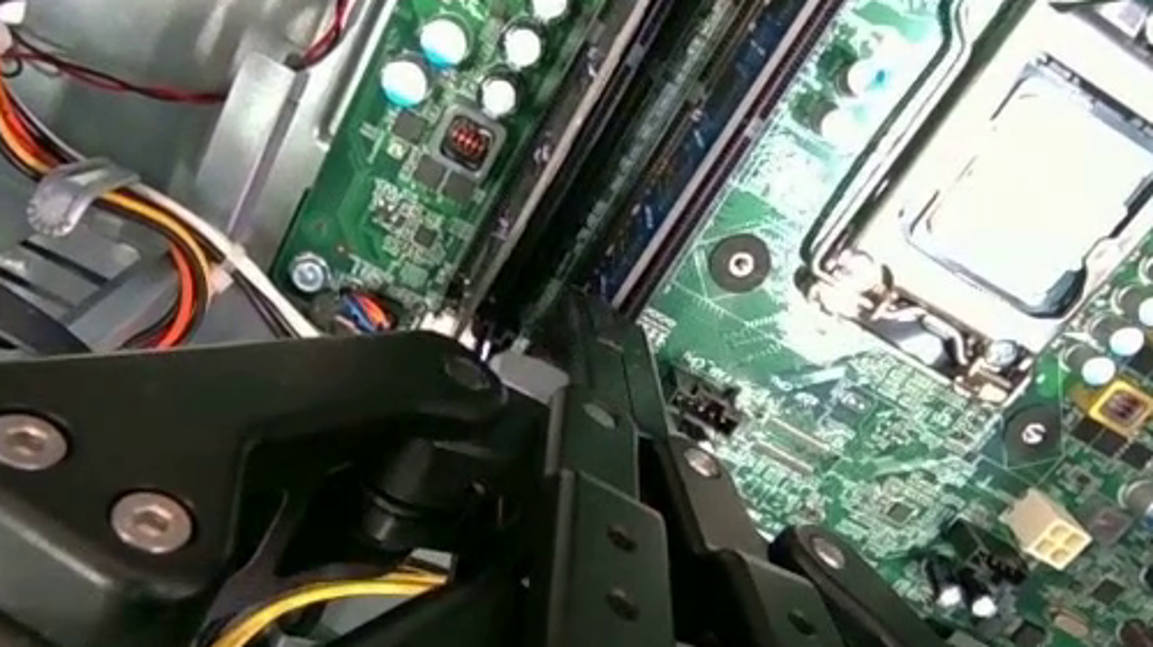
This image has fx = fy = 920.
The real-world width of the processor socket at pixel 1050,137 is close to fifty-two millimetres.
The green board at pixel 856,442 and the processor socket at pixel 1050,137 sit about seventy millimetres from each other.
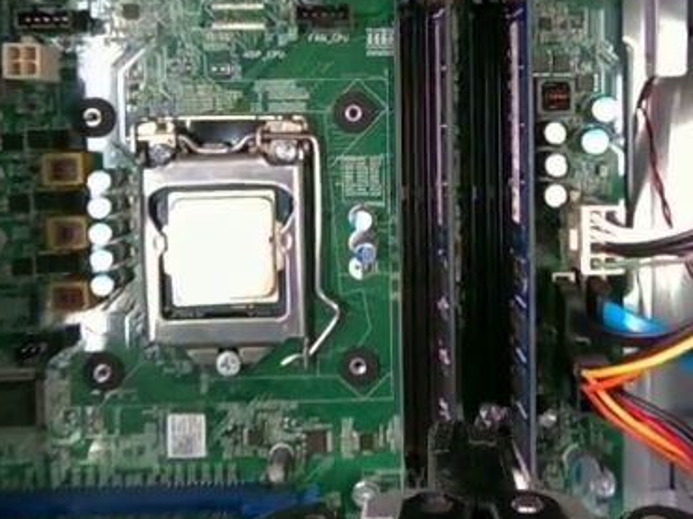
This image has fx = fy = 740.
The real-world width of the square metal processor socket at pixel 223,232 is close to thirty-one millimetres.
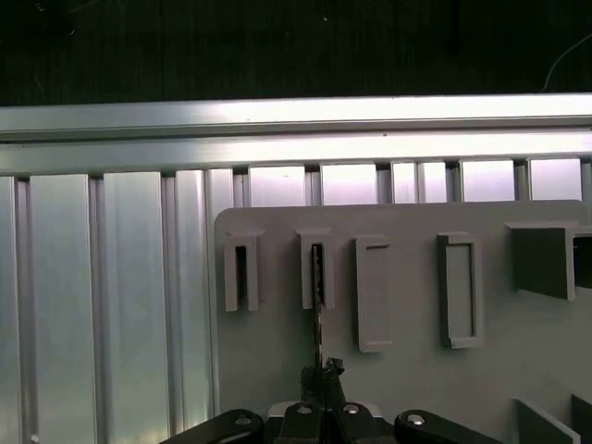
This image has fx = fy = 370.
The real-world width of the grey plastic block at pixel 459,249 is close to twenty-one millimetres.
